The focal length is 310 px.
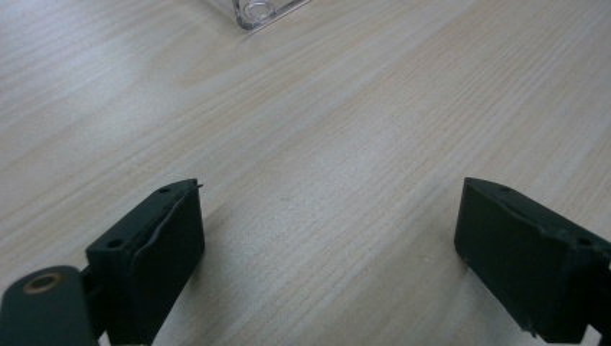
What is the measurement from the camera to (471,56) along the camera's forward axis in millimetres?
156

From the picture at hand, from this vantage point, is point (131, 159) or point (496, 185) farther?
point (131, 159)

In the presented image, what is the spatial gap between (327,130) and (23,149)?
125mm

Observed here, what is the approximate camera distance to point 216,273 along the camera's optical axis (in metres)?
0.105

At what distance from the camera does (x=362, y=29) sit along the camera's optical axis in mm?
165

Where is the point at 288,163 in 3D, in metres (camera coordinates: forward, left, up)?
(0.125, 0.007, 0.004)

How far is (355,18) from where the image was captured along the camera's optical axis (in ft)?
0.555

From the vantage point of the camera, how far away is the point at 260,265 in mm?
106

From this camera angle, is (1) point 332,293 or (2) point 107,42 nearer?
(1) point 332,293

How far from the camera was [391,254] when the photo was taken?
108 millimetres

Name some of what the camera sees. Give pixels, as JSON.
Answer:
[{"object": "clear organiser", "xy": [261, 13]}]

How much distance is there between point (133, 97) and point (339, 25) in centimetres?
10.9

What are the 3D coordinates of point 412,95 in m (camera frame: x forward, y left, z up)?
(0.143, -0.049, 0.035)

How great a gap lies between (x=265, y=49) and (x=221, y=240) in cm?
9.8

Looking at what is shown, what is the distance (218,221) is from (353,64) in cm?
9.8

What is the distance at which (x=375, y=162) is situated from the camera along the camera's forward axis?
126 millimetres

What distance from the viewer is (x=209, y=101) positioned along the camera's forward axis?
0.140m

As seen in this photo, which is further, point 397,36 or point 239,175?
point 397,36
